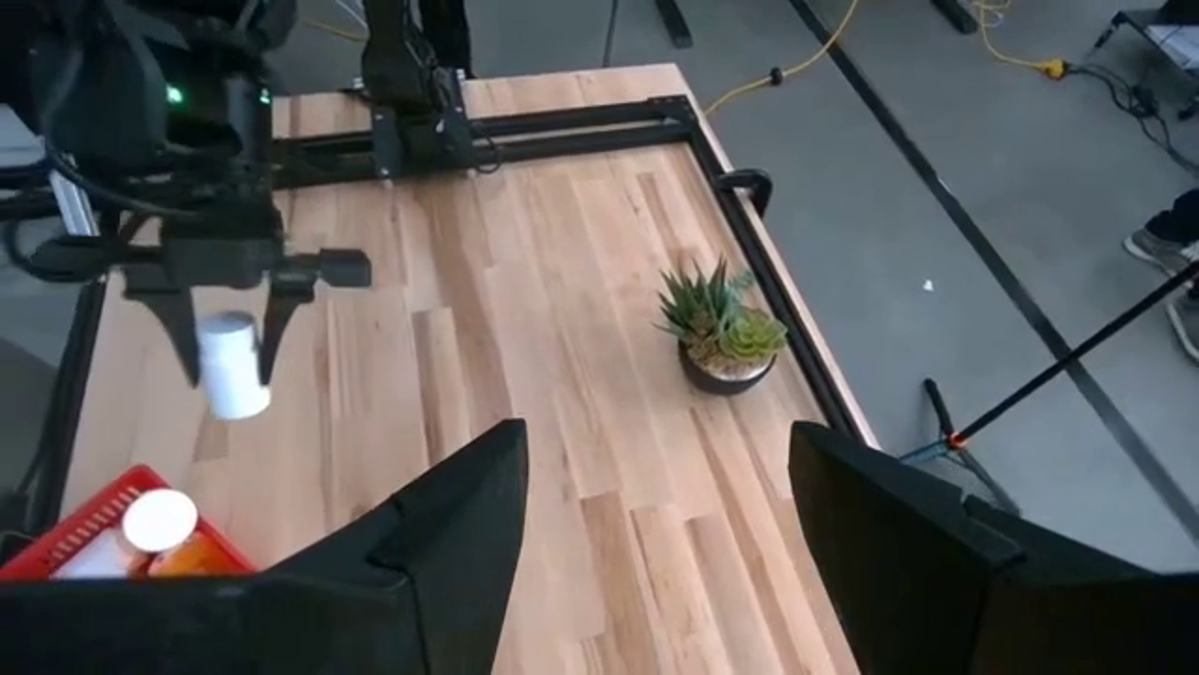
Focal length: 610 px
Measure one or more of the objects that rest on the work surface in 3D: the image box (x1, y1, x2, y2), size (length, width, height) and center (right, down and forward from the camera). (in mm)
- potted succulent plant: [659, 261, 787, 396]; [128, 95, 102]; [117, 1, 629] mm

